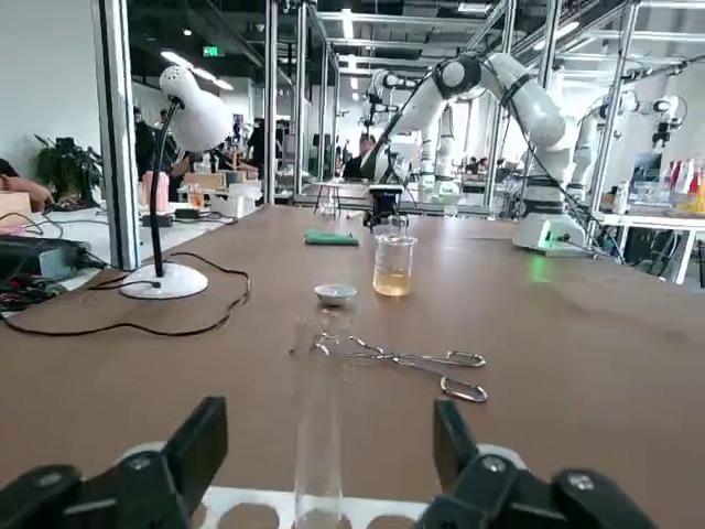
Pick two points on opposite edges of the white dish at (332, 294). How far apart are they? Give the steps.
True size ≈ 5.6 cm
Edges: (317, 295), (353, 295)
Apparent size = 353 - 317 = 36 px
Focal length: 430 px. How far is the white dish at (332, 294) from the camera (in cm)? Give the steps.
Depth = focal length × true size / apparent size = 430 × 5.6 / 36 = 66.9 cm
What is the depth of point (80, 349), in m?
0.497
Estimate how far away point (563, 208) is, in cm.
124.1
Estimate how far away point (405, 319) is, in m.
0.658
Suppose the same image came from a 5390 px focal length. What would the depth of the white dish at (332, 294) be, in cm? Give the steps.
Depth = focal length × true size / apparent size = 5390 × 5.6 / 36 = 838.4 cm
